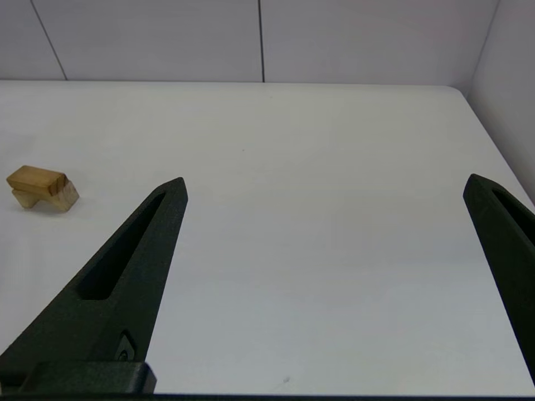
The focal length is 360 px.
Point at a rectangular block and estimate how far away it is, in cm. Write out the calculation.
Location: (36, 180)
Opposite edges: (11, 175), (63, 187)
Span in the image = sqrt((63 - 11)^2 + (187 - 175)^2) = 53 px
True span: about 6.2 cm
Depth = focal length * true span / span in the image = 360 * 6.2 / 53 = 42.1 cm
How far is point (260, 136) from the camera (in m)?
0.56
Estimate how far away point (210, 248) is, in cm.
39.0
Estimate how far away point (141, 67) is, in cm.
67.2
